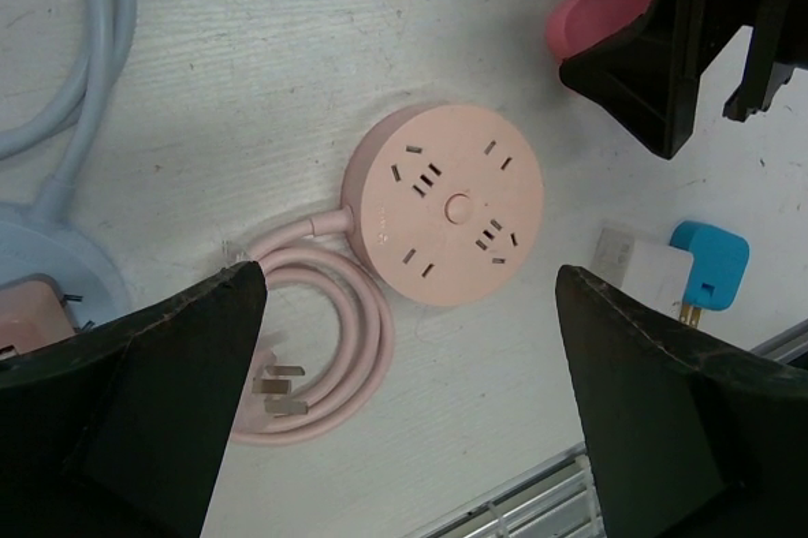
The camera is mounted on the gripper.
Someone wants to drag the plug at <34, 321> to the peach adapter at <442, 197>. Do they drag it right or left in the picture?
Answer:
Right.
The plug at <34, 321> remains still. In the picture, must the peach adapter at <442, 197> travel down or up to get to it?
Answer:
Down.
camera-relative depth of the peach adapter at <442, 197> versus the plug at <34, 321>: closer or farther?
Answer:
Farther.
